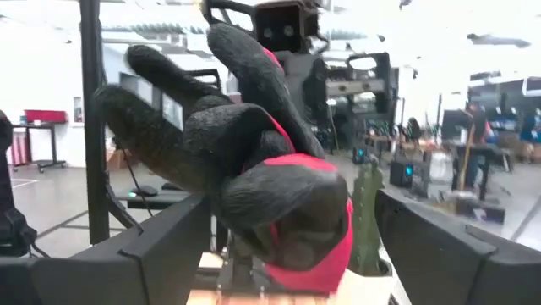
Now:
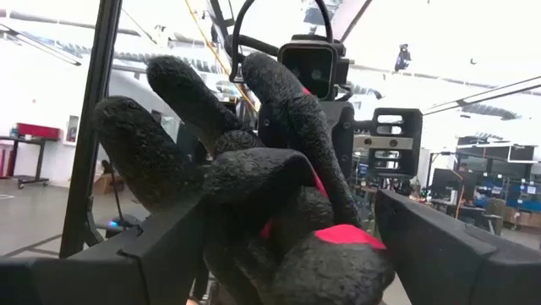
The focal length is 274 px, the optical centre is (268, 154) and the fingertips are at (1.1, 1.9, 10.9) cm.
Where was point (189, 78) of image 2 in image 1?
[158, 59]
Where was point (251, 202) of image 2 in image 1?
[222, 149]
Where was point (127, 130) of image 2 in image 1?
[120, 109]
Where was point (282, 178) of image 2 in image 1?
[242, 126]
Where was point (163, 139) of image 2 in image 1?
[149, 112]
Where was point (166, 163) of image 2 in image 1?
[157, 131]
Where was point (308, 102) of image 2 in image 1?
[263, 61]
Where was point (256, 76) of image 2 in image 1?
[219, 46]
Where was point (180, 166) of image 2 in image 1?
[168, 131]
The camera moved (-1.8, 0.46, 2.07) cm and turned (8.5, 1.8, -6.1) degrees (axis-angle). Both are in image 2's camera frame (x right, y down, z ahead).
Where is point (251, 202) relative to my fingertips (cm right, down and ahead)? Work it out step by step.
Same point in image 1: (222, 149)
Lens distortion: small
With the camera's turn undone = (222, 149) rotated by (-8.5, -1.8, 6.1) degrees = (211, 184)
Disparity in x = 211 - 251 = -40 px
Pixels from centre = 211 - 268 = -57 px
Depth = (focal length * move right - pixels from centre * move ahead) / disparity = (274 * (-1.8) - (-57) * 2.07) / (-40) = (-493.2 - (-117.99)) / (-40) = -375.21 / (-40) = 9.4 cm
Right of the camera = (x - centre x) * depth / focal length = (251 - 268) * 9.4 / 274 = -0.6 cm
Down from the camera = (y - centre y) * depth / focal length = (202 - 154) * 9.4 / 274 = 1.6 cm
From the fingertips = (right, down, depth) - fingertips = (-0.6, 1.6, 9.4) - (1.1, 1.9, 10.9) = (-1.7, -0.3, -1.5) cm
Between the fingers? yes
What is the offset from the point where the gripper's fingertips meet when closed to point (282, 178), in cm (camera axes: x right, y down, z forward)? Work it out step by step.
Same point in image 1: (242, 126)
Lens distortion: small
With the camera's turn undone = (242, 126) rotated by (-8.5, -1.8, 6.1) degrees = (234, 164)
Disparity in x = 234 - 282 = -48 px
Pixels from centre = 234 - 268 = -34 px
Depth = (focal length * move right - pixels from centre * move ahead) / disparity = (274 * (-1.8) - (-34) * 2.07) / (-48) = (-493.2 - (-70.38)) / (-48) = -422.82 / (-48) = 8.8 cm
Right of the camera = (x - centre x) * depth / focal length = (282 - 268) * 8.8 / 274 = 0.4 cm
Down from the camera = (y - centre y) * depth / focal length = (178 - 154) * 8.8 / 274 = 0.8 cm
From the fingertips = (right, down, depth) - fingertips = (0.4, 0.8, 8.8) - (1.1, 1.9, 10.9) = (-0.7, -1.1, -2.1) cm
Between the fingers? maybe
